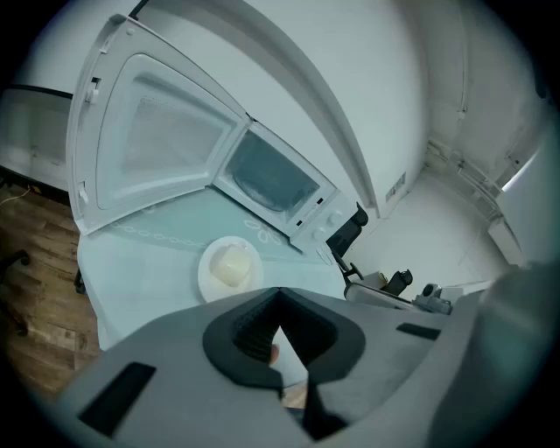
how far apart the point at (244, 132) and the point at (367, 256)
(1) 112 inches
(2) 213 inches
1
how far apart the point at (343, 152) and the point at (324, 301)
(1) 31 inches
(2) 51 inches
2
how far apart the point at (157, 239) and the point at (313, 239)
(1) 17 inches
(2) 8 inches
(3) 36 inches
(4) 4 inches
1
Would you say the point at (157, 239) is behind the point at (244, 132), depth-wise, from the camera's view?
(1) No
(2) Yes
1
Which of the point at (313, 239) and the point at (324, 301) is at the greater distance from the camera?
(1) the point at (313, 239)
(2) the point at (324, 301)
1
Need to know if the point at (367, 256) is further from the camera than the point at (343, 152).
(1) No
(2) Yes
2
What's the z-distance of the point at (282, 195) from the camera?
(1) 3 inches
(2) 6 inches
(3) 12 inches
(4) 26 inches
4
